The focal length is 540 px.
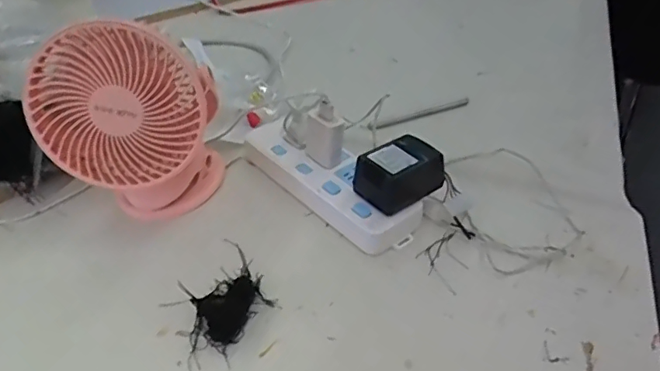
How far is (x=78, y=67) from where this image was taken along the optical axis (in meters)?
0.43

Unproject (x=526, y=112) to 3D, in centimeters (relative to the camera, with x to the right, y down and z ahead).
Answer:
(32.5, -12.2, 89.1)

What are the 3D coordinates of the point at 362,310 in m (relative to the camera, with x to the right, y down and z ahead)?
(0.026, 0.101, 0.434)

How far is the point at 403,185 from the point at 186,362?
22.9 cm

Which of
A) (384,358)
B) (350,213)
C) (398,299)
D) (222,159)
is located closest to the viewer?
(384,358)

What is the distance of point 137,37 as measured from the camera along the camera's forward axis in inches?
16.50

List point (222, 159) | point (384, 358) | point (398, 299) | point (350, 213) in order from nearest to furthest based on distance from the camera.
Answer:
point (384, 358)
point (398, 299)
point (350, 213)
point (222, 159)

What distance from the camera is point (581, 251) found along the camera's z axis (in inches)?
19.38

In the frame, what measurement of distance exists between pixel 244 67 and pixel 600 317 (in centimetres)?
55.8

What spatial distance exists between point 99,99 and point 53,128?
1.88 inches

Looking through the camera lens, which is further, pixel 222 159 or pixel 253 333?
pixel 222 159

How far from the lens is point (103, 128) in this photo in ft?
1.45

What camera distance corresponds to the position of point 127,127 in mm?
445

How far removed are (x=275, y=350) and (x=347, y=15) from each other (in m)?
0.75

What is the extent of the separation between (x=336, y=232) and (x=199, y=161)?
0.16 meters

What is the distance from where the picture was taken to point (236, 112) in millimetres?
656

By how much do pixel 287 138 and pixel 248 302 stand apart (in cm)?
20.8

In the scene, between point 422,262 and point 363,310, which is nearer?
point 363,310

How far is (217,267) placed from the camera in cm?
46.9

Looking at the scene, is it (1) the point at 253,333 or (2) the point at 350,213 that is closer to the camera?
(1) the point at 253,333

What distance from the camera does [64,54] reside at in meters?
0.42

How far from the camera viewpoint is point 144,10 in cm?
104.5

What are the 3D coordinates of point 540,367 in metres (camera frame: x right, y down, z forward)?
(0.156, 0.135, 0.399)
